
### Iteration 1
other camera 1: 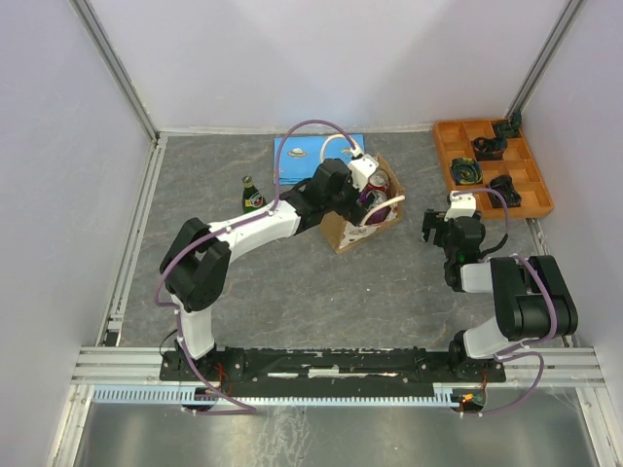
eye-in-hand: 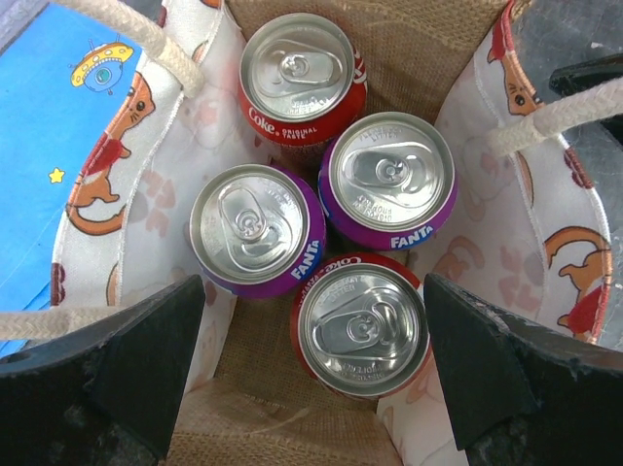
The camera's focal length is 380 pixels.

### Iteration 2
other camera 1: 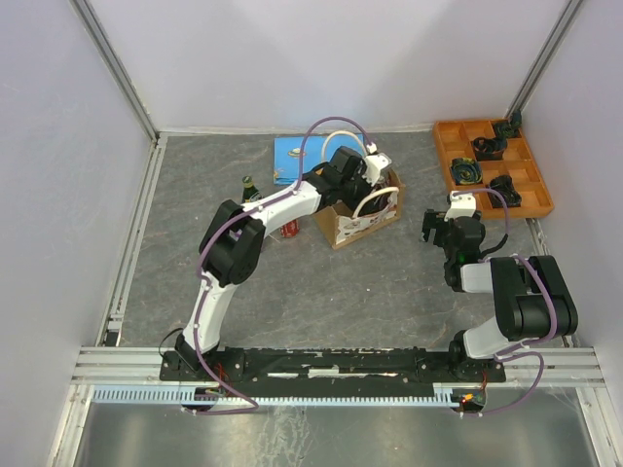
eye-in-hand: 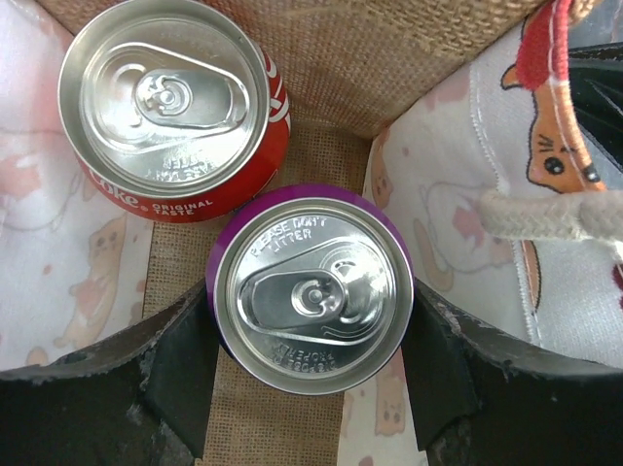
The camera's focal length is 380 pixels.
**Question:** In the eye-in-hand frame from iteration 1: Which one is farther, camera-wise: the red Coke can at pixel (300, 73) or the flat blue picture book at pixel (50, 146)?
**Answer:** the flat blue picture book

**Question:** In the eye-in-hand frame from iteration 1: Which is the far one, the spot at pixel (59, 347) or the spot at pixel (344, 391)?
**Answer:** the spot at pixel (344, 391)

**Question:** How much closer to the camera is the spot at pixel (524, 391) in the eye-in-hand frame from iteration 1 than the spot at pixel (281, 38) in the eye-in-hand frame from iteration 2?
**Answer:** 30mm

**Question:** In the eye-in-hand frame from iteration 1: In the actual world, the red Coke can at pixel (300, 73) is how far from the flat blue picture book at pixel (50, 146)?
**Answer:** 240mm

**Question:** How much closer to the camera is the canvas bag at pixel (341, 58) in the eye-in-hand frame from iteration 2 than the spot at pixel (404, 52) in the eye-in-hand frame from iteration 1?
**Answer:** 69mm

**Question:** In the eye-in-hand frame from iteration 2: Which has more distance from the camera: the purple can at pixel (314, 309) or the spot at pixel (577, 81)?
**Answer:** the spot at pixel (577, 81)

